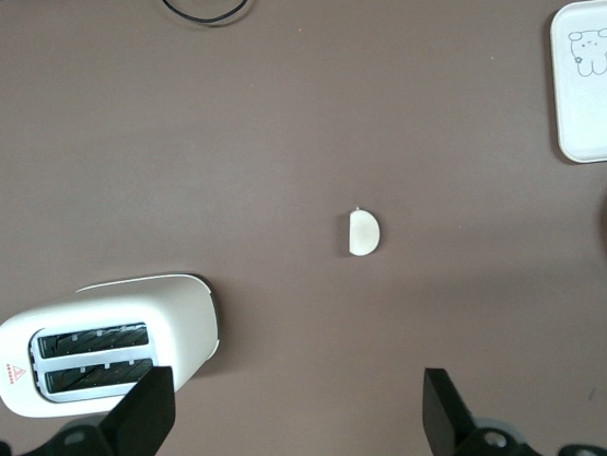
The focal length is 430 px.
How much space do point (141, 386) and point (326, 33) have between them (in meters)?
0.582

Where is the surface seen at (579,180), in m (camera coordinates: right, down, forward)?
(0.397, -0.068, 0.587)

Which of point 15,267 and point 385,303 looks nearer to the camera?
point 385,303

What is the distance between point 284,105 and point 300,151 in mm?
70

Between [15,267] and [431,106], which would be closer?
[431,106]

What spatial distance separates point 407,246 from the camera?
61.1 cm

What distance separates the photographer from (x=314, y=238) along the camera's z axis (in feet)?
2.039

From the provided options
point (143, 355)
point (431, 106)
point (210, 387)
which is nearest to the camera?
point (143, 355)

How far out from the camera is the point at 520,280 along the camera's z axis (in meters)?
0.600

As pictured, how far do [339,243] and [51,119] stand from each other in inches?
18.25

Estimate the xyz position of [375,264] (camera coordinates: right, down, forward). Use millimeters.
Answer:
(106, 53, 616)

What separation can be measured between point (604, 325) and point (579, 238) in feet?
0.438

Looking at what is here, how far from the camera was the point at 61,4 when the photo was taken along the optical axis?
25.05 inches

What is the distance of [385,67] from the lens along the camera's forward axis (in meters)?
0.602

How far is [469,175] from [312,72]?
271 mm

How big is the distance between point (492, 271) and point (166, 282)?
0.465 metres

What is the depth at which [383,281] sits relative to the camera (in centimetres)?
61.6

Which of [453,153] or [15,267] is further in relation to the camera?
[15,267]

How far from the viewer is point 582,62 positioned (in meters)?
0.577

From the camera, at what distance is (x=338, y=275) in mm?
621

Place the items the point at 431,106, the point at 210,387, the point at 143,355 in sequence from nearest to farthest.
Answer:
the point at 143,355 → the point at 431,106 → the point at 210,387

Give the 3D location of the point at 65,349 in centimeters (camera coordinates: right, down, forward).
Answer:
(-27.7, 14.2, 50.3)

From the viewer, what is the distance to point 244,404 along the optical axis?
64.1 cm
